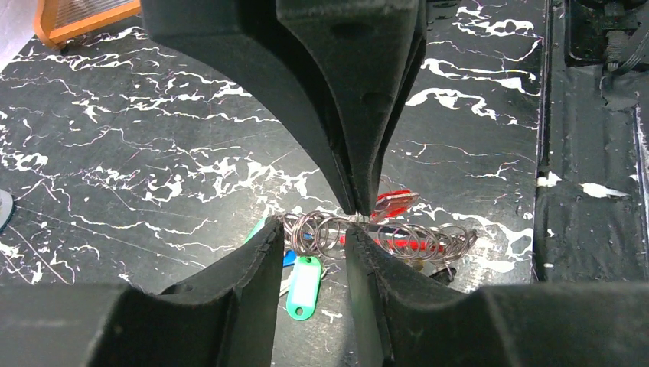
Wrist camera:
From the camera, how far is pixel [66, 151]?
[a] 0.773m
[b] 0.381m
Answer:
b
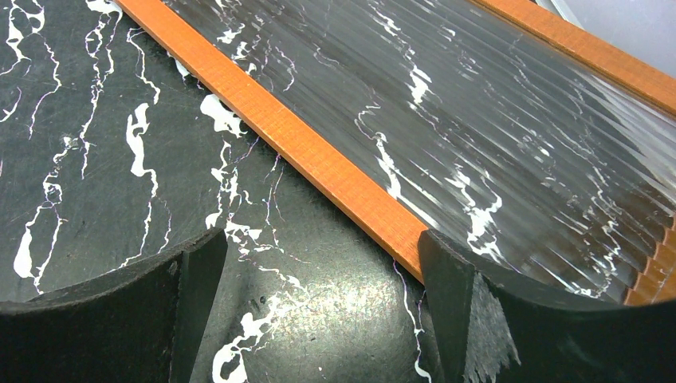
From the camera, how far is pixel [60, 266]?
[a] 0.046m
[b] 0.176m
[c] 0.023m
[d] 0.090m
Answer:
b
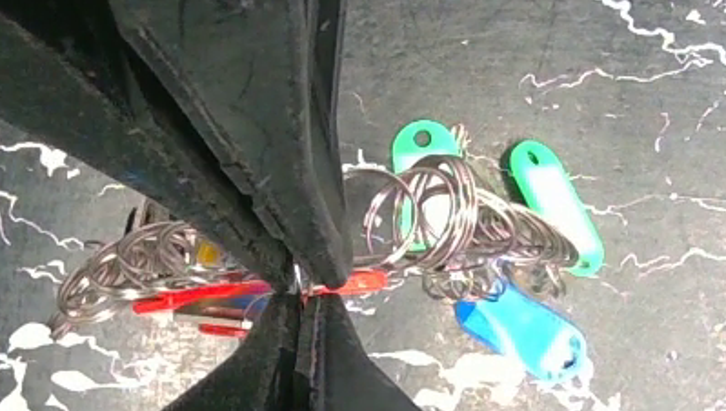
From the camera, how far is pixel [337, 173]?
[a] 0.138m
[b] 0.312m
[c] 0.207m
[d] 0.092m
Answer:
a
